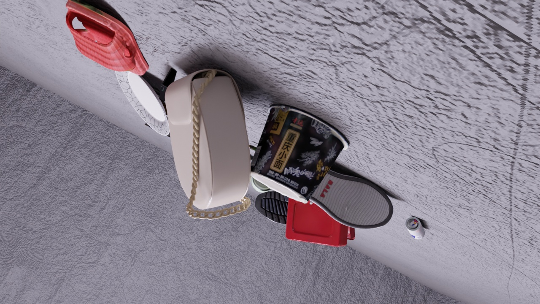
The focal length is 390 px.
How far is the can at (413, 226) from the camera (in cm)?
89.4
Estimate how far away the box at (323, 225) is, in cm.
98.1
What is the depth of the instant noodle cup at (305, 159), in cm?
60.5
